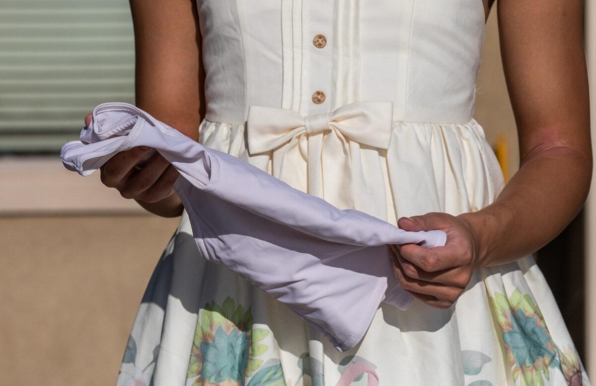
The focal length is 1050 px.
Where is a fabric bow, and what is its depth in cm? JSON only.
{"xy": [319, 137], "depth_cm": 102.6}
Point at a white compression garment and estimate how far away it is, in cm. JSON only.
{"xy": [266, 225], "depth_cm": 94.1}
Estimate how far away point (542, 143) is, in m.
1.08
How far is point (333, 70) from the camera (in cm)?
104.8
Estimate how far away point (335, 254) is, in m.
0.94
